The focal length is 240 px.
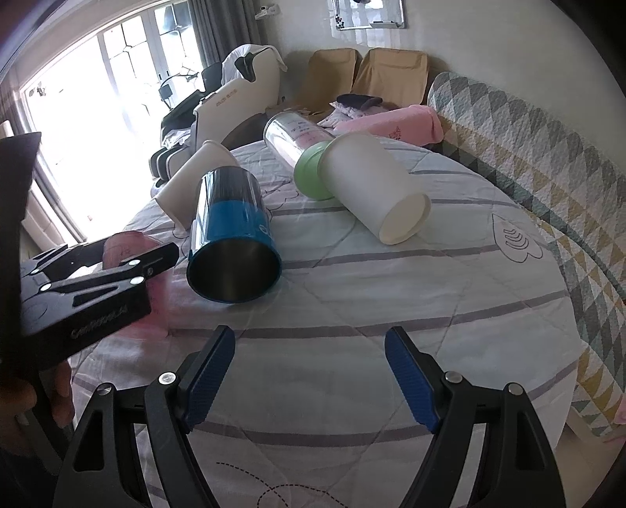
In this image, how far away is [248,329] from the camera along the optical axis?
158mm

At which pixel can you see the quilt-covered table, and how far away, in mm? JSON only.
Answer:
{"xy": [391, 313], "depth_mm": 151}

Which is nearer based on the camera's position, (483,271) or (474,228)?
(483,271)

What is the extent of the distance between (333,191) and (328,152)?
0.036m

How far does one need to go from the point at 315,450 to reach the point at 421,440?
0.195ft

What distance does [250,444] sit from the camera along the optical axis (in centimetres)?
10.7

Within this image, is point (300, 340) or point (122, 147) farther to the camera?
point (122, 147)

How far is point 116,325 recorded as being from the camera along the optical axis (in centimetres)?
8.5

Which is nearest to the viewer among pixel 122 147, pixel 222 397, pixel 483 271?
pixel 222 397

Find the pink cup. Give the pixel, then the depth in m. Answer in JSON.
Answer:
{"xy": [125, 242], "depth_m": 0.133}

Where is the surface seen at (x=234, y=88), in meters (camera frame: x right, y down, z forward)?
(-0.508, -1.213, 1.249)

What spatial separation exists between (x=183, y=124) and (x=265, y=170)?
6.003ft

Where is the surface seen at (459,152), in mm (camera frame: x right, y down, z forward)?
(711, -540, 890)

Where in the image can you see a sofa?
(548, 176)

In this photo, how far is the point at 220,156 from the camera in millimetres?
217

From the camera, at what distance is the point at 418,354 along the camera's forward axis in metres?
0.086

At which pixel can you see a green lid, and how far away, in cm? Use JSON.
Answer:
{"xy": [311, 174], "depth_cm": 20.8}

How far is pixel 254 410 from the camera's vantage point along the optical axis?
4.79 inches

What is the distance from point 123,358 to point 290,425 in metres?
0.149

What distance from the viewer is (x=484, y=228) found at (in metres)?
0.186

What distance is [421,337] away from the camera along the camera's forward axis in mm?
137
